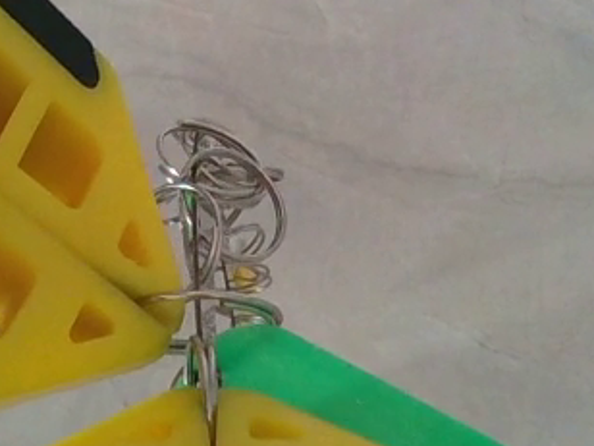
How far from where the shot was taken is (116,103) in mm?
95

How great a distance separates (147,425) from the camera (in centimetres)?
8.2

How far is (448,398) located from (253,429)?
231 mm

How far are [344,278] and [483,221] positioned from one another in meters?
0.065

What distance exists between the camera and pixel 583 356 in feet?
1.012

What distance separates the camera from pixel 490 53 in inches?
14.74

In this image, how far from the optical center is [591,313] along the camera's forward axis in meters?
0.315

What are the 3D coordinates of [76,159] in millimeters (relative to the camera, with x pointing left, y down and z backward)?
(28, -8, -94)

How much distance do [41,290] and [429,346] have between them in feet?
0.799

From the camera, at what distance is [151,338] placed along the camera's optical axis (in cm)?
9.6

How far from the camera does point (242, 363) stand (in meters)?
0.101

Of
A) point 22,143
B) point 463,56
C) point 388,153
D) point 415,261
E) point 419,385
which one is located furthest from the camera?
point 463,56

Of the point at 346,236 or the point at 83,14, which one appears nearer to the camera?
the point at 346,236

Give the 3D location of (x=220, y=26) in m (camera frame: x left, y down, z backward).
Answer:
(0.040, -0.103, -0.387)

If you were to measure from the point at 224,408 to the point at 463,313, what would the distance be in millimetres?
243

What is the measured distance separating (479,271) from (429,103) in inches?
3.35

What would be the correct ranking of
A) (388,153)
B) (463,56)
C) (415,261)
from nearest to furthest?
(415,261) < (388,153) < (463,56)

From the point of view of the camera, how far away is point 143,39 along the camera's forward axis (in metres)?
0.385

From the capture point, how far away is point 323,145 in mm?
353

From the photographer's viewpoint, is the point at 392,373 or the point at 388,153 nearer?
the point at 392,373

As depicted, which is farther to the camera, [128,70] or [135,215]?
[128,70]

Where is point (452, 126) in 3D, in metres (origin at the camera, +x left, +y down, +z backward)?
(-0.070, -0.045, -0.356)

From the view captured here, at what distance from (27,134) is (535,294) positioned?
269 mm
